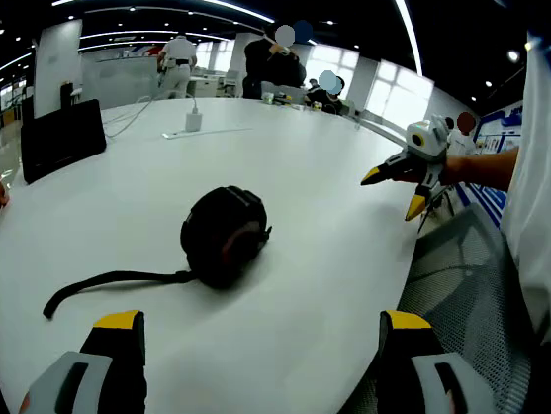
- Which has the larger distance to the camera, the tape measure @ (224, 235) or the point at (307, 185)?
- the point at (307, 185)
- Can you tell how far the point at (286, 325) is from the camera?
- 0.174 meters
- Depth-wise, the point at (195, 194) or the point at (379, 60): which comes first?
- the point at (195, 194)
- Tell me the distance from the camera to the point at (159, 145).
- 0.420 meters
- How far off is the point at (379, 60) from the tape measure @ (224, 235)?
- 5.720 meters
- Tell me the distance from the camera to the point at (357, 278).
- 0.244 meters
- Find the depth of the point at (277, 232).
- 0.280 meters
